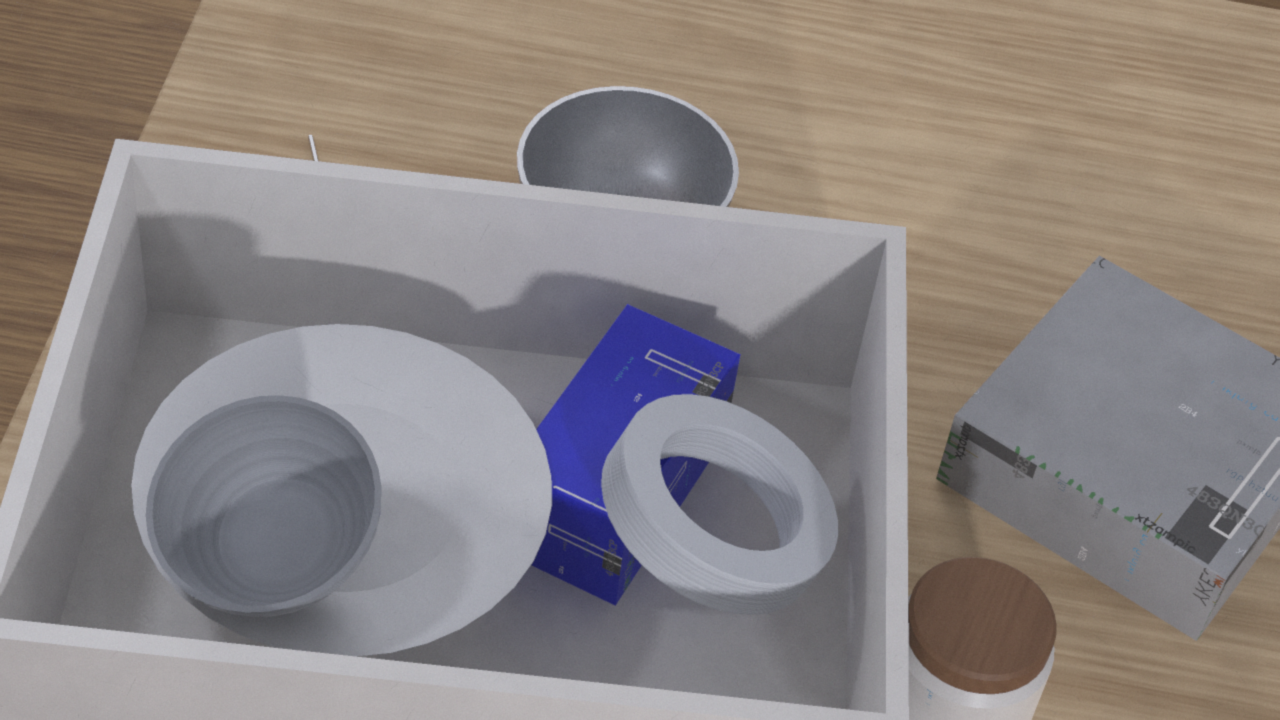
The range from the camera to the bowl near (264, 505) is 108.3 centimeters.
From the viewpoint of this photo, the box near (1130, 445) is 119.3 centimeters away.
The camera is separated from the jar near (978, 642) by 105.6 centimeters.
